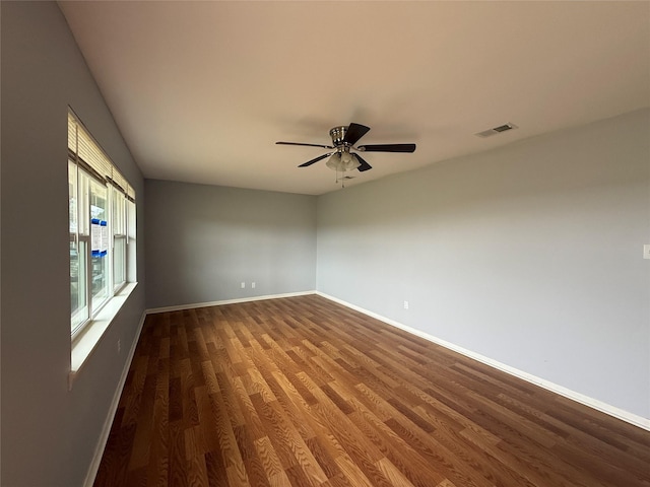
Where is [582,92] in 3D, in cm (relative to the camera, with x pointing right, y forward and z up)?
(178, 181, 104)

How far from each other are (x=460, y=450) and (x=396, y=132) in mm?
2590

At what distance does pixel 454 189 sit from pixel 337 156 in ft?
6.00

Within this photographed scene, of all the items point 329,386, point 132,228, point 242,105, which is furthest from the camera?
point 132,228

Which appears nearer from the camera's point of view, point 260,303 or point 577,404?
point 577,404

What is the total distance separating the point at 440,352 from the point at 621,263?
75.6 inches

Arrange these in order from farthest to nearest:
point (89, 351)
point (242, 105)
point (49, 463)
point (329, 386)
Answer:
1. point (329, 386)
2. point (242, 105)
3. point (89, 351)
4. point (49, 463)

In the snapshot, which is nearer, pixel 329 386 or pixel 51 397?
pixel 51 397

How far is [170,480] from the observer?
1500 mm

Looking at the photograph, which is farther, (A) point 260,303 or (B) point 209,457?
(A) point 260,303

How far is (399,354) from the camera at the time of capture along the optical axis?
317 centimetres

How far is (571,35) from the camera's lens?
1.30 meters

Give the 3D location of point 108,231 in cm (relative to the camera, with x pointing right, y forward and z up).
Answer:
(-207, 249, 11)

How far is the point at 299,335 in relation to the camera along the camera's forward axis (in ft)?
12.2

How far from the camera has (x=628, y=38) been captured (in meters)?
1.32

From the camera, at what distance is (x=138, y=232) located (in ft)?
12.6

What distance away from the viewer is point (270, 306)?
17.0ft

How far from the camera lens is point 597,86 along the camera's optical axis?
5.69ft

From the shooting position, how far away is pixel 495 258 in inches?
116

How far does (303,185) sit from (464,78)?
3.63 meters

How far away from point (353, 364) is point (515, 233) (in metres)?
2.24

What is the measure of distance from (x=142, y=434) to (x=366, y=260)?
378cm

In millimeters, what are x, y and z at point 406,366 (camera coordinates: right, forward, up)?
(902, 2879, -1362)
